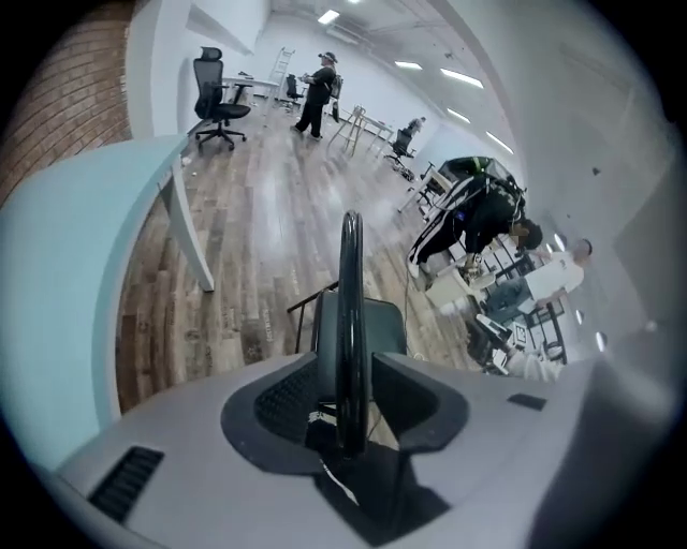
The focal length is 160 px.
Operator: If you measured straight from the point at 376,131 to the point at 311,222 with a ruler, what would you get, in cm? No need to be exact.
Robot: 658cm
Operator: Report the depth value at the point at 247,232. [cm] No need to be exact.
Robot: 103cm
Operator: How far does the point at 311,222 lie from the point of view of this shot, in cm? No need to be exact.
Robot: 135cm
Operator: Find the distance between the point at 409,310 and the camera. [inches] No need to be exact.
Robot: 53in
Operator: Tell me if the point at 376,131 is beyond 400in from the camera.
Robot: Nope
